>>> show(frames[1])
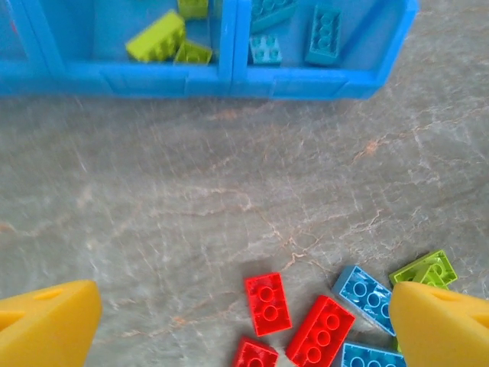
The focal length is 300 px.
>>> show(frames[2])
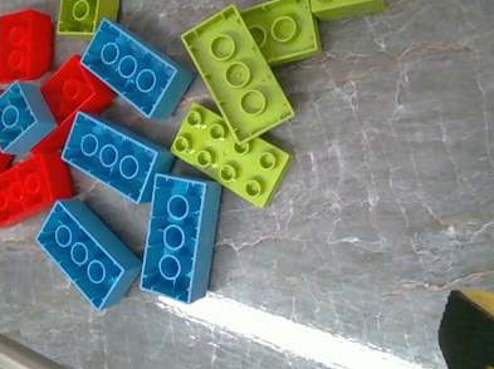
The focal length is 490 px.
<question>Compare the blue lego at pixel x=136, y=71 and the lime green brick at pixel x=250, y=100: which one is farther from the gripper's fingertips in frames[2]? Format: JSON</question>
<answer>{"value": "blue lego"}</answer>
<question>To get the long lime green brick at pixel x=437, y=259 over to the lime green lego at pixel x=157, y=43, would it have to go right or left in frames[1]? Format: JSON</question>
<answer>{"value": "left"}</answer>
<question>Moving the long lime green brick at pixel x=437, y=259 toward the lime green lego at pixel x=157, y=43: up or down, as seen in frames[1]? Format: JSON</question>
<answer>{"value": "up"}</answer>
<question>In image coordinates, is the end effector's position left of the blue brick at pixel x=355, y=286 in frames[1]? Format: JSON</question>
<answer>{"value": true}</answer>
